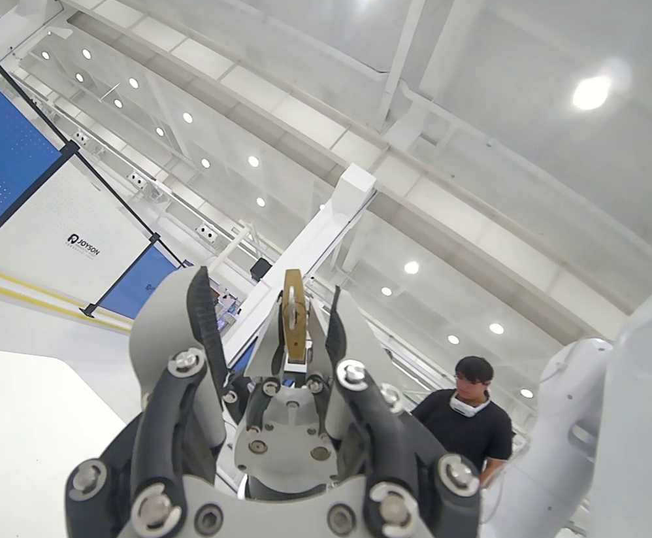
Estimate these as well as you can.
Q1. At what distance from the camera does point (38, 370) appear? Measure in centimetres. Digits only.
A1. 48.1

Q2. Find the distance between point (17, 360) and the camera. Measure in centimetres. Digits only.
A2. 45.7

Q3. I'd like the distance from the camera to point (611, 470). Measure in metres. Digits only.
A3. 0.245

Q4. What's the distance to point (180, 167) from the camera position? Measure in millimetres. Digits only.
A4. 7094

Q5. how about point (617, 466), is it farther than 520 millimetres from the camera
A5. No

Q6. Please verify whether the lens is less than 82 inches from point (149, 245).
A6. No

